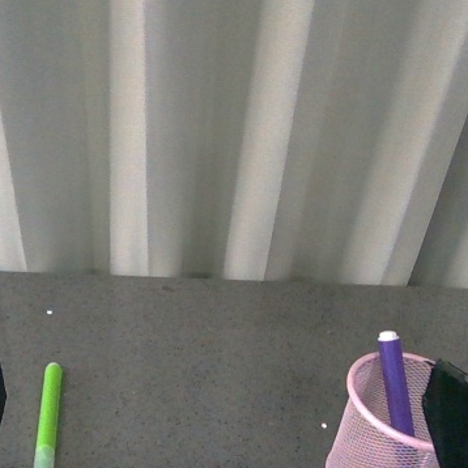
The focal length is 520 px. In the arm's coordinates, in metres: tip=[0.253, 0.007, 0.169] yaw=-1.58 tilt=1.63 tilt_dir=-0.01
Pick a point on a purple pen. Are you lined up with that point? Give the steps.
Purple pen: at (390, 349)
Where the gripper would land if it went straight down: below the picture
Error right in the picture ≈ 0.161 m
Error up in the picture ≈ 0.228 m
Picture right, in the arm's axes = (cos(yaw), sin(yaw)) = (cos(-1.58), sin(-1.58)) = (-0.009, -1.000)
Picture up, in the arm's axes = (-sin(yaw), cos(yaw)) = (1.000, -0.009)
Move = error right * picture right + error up * picture up = 0.161 * (-0.009, -1.000) + 0.228 * (1.000, -0.009) = (0.227, -0.163) m
Target = tip + move = (0.253, 0.007) + (0.227, -0.163) = (0.480, -0.156) m
Length of the move = sqrt(0.227^2 + (-0.163)^2) = 0.279 m
Lined up (within 0.02 m)? 0.279 >= 0.02, so no
